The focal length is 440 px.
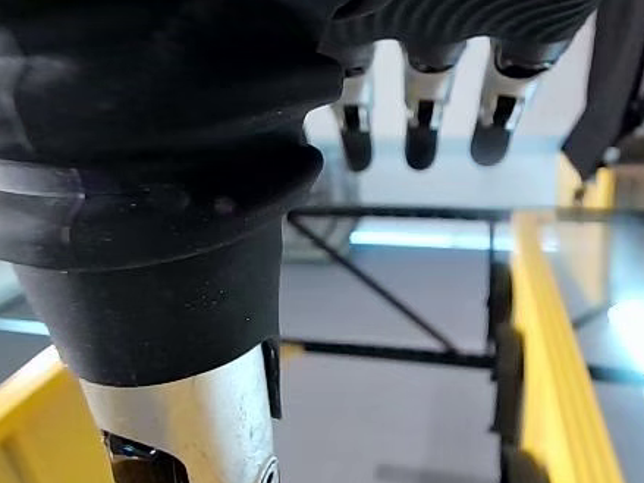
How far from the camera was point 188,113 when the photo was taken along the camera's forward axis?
54mm

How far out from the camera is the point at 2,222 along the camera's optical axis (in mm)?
60

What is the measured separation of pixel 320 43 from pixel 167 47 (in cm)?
2.5

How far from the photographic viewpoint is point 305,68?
6.2 centimetres

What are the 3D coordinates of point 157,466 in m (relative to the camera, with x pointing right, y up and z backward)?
(-0.029, -0.040, -0.083)

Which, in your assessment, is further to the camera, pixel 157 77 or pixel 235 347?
pixel 235 347

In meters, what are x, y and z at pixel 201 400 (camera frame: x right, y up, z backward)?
(-0.021, -0.028, -0.082)

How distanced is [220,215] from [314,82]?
0.023 m

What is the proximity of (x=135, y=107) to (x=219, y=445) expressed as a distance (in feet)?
0.206

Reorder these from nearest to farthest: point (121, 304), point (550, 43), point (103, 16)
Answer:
point (103, 16)
point (121, 304)
point (550, 43)

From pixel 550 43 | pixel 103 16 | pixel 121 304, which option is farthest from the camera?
pixel 550 43

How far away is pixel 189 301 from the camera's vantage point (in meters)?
0.073

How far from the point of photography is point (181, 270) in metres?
0.070

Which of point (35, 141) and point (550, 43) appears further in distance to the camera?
point (550, 43)

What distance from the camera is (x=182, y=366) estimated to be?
7.8 cm

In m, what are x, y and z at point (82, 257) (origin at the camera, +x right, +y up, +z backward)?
(-0.031, -0.002, -0.060)

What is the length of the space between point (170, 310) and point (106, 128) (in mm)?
31

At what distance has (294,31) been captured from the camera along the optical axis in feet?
0.199

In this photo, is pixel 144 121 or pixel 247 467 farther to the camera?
pixel 247 467

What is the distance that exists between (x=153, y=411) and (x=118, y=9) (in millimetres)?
63

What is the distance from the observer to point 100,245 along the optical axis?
0.196 ft

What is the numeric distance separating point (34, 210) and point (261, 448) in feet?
0.204

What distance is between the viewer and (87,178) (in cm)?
5.9
